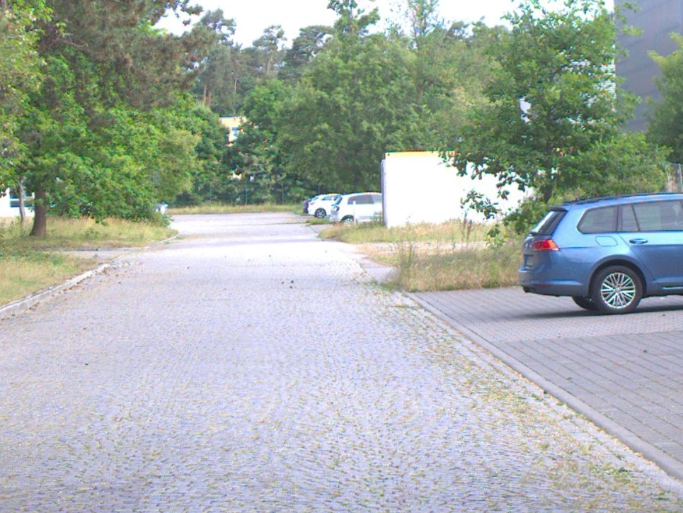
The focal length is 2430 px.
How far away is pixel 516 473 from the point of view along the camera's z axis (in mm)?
14045

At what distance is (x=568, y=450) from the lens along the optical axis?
15.4 metres

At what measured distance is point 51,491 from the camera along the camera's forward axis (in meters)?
13.0

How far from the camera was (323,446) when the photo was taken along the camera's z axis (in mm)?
15271

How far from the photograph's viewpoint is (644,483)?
1365cm

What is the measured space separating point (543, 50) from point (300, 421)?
25647 mm

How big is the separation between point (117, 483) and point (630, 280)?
705 inches

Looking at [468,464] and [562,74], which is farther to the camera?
[562,74]

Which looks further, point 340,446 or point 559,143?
point 559,143

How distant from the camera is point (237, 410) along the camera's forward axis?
17.8 metres

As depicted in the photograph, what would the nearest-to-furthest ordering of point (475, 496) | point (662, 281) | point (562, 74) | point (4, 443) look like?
point (475, 496), point (4, 443), point (662, 281), point (562, 74)

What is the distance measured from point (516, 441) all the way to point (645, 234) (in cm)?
1522

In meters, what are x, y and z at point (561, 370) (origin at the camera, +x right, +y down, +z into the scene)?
(2.03, 1.04, 22.41)

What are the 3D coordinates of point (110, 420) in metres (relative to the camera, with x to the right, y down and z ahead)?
(-1.65, 1.16, 17.29)

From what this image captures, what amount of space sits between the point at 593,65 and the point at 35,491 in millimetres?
30033

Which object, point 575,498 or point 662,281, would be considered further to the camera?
point 662,281

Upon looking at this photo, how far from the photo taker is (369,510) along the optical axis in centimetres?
1208

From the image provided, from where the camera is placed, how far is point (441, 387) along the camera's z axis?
66.1ft

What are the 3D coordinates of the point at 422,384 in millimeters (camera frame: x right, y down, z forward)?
(678, 1067, 20393)

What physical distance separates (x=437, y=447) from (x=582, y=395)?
15.8ft

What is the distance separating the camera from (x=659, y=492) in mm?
13179

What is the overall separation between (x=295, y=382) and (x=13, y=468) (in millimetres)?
6350

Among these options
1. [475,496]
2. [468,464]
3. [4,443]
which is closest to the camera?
[475,496]
